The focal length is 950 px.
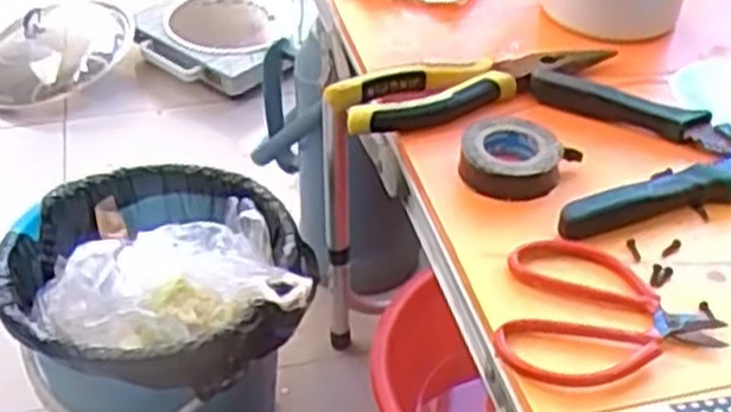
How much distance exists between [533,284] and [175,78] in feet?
4.071

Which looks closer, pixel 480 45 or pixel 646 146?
pixel 646 146

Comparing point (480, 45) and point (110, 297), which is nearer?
point (480, 45)

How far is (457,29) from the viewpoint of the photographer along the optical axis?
63.9cm

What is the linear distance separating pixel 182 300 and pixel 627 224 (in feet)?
1.730

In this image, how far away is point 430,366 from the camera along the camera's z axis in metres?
1.075

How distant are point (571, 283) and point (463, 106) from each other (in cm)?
15.2

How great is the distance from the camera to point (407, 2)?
0.663 m

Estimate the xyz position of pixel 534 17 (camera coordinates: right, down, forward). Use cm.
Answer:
(11.7, -13.1, 65.7)

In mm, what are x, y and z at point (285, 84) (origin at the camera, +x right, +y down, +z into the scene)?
(-98, -148, 1163)

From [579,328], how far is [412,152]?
0.163 metres

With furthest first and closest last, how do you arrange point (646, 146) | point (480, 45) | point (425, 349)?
point (425, 349) → point (480, 45) → point (646, 146)

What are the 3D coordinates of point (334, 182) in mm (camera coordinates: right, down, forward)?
(-31, -23, 929)

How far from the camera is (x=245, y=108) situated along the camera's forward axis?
1480mm

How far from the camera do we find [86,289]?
0.904 m

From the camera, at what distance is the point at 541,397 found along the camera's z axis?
0.405 metres

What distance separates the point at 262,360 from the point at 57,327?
196 millimetres

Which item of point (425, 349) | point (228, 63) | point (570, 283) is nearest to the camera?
point (570, 283)

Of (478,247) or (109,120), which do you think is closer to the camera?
(478,247)

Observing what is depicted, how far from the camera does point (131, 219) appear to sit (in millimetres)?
1016

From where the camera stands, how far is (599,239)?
47.2cm

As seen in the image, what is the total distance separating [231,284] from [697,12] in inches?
18.33

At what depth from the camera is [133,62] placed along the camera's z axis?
1.644 metres
